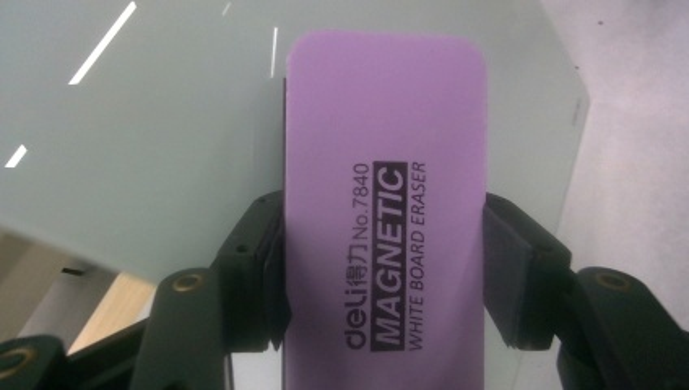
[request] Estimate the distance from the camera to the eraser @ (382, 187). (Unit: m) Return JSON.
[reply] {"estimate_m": 0.087}
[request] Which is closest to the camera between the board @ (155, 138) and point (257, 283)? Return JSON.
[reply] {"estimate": "point (257, 283)"}
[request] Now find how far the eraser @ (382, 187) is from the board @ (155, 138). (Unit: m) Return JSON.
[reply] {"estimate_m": 0.070}
